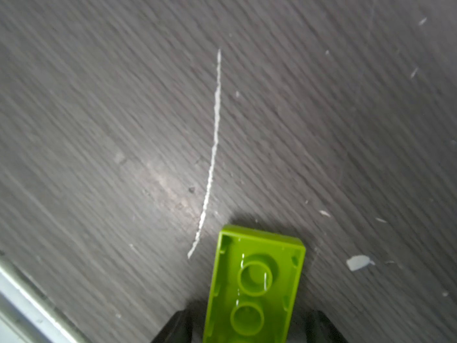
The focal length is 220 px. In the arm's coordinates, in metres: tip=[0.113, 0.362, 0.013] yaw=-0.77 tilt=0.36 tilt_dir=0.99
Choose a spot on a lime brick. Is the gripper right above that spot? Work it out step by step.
Lime brick: at (256, 279)
Going straight down, the gripper lands at: (254, 321)
Error right in the picture ~ 0.001 m
Error up in the picture ~ 0.022 m
Picture right, in the arm's axes = (cos(yaw), sin(yaw)) = (cos(-0.77), sin(-0.77)) = (0.718, -0.696)
Picture up, in the arm's axes = (-sin(yaw), cos(yaw)) = (0.696, 0.718)
Move = error right * picture right + error up * picture up = 0.001 * (0.718, -0.696) + 0.022 * (0.696, 0.718) = (0.016, 0.015) m
New position = tip + move = (0.113, 0.362) + (0.016, 0.015) = (0.129, 0.377) m
Length of the move = sqrt(0.016**2 + 0.015**2) = 0.022 m
Lined up (within 0.02 m)? 0.022 >= 0.02, so no
